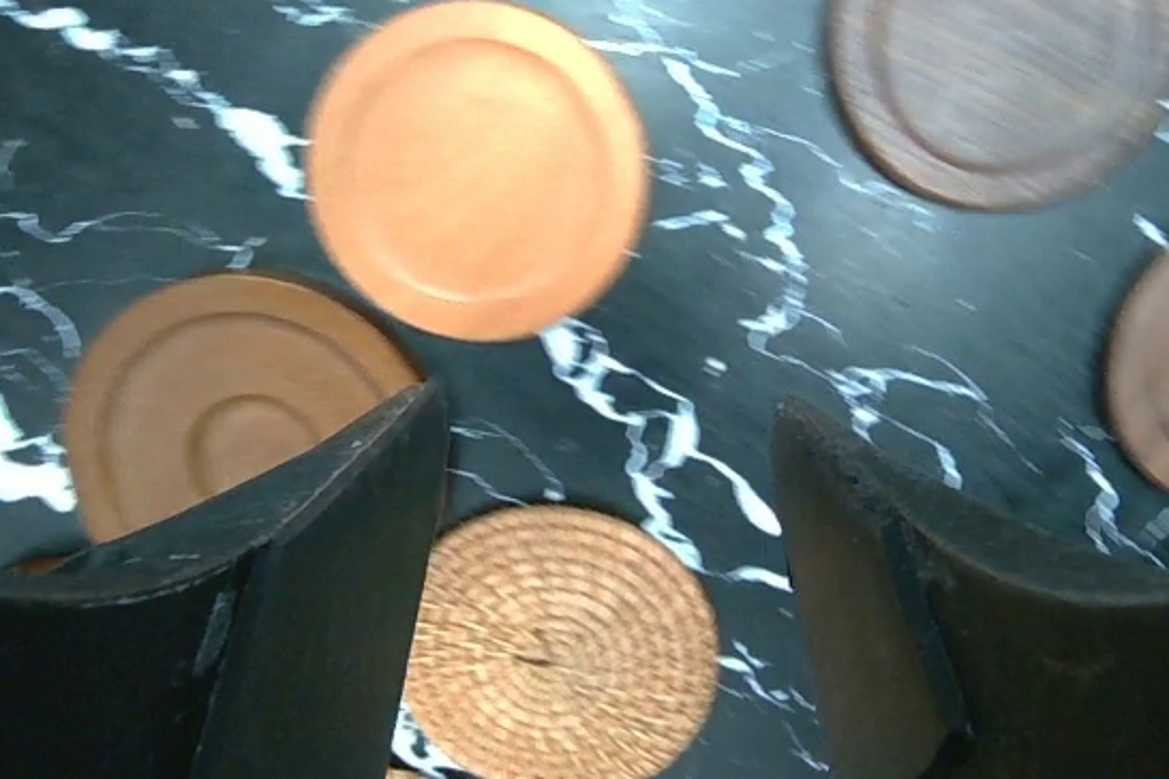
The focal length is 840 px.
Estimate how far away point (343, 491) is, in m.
0.097
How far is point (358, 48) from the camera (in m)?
0.215
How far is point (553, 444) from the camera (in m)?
0.243
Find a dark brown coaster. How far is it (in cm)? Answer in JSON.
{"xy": [1013, 20], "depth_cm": 20.9}
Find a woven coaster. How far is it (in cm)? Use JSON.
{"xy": [562, 649], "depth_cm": 25.0}
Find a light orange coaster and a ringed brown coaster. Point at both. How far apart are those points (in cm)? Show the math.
Light orange coaster: pixel (476, 170), depth ≈ 22.1 cm
Ringed brown coaster: pixel (225, 396), depth ≈ 23.4 cm
Offset in the image plane ≈ 9.5 cm
Depth offset = 23.4 - 22.1 = 1.3 cm
Straight-line distance = √(offset in the image plane² + depth offset²) = √(9.5² + 1.3²) = 9.6 cm
